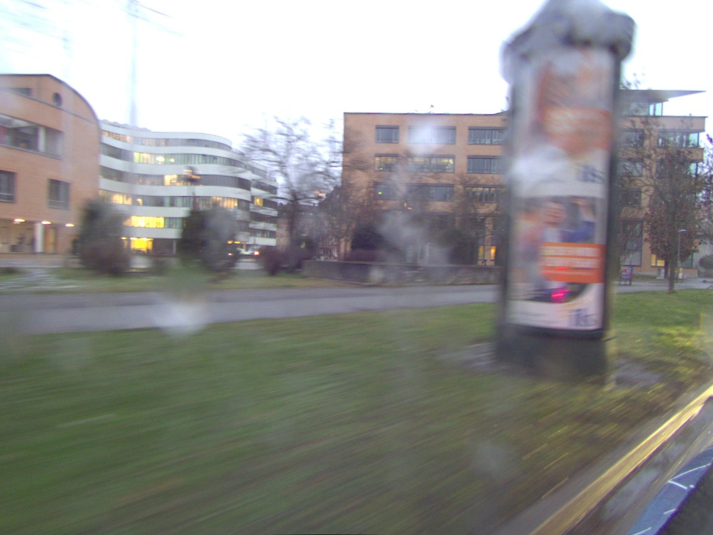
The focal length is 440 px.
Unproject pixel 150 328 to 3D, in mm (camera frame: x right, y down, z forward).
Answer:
(-3050, 871, 6393)

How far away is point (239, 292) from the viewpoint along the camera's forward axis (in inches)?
474

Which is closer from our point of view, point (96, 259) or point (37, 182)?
point (96, 259)

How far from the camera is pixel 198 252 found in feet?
59.7

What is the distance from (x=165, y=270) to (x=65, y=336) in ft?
37.0

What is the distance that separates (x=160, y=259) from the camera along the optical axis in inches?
609

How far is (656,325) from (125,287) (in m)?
12.6

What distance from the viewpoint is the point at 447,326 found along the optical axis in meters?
8.19

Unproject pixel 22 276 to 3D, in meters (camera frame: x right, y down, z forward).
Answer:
(-10.18, 0.26, 12.87)

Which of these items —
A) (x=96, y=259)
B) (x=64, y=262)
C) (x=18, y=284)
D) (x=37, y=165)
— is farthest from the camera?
(x=37, y=165)

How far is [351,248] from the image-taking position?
24380mm

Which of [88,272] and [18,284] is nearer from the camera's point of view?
[18,284]

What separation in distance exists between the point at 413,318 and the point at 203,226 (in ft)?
41.8

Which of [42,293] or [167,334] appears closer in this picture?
[167,334]

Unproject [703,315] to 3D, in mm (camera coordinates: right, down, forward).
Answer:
(9027, 1211, 12198)

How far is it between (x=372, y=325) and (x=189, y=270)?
12.5 m

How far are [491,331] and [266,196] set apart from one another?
510 inches

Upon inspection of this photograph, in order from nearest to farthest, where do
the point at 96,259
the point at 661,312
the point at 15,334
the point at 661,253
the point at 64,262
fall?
the point at 15,334 < the point at 661,312 < the point at 96,259 < the point at 64,262 < the point at 661,253

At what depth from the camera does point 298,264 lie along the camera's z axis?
23051 millimetres

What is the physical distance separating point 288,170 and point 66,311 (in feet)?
45.1

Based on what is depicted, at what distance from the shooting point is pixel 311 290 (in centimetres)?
1345

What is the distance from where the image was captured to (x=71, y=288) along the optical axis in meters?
10.7

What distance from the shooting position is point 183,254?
18.1 metres
